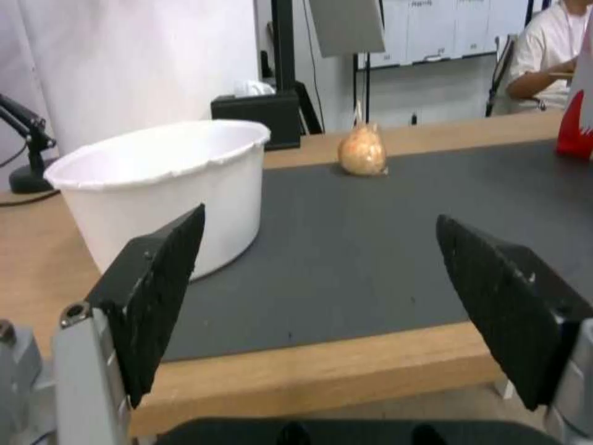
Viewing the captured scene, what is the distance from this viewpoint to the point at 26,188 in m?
0.57

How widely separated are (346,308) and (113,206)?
0.21 metres

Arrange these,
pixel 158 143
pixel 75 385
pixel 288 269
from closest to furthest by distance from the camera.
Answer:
pixel 75 385 < pixel 288 269 < pixel 158 143

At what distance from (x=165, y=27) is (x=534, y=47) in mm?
2098

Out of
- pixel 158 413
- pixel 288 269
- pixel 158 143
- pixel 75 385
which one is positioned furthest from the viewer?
pixel 158 143

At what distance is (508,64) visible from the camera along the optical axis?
1.97 m

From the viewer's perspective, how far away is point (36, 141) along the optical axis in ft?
1.97

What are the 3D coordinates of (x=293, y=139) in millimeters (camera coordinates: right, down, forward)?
(-6, -146, 695)

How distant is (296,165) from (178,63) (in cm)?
39.7

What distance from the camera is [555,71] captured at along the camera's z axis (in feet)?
5.25

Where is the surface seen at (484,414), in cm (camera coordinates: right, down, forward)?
(67.2, 50.9, 105.4)

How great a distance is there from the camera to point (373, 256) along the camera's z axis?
31.2cm

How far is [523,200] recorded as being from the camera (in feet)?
1.25

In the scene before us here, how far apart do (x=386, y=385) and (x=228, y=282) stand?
162 millimetres

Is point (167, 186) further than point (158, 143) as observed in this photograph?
No

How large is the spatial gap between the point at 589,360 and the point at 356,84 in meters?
2.88

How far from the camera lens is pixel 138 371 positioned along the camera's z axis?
8.2 cm

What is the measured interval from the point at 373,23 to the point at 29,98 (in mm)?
1560

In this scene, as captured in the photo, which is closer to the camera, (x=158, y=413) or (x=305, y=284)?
(x=158, y=413)

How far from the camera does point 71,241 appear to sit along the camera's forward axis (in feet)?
1.31

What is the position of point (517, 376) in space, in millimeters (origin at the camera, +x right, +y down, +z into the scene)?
(63, 32, 84)

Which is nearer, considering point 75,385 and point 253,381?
point 75,385

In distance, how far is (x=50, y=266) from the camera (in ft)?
1.15
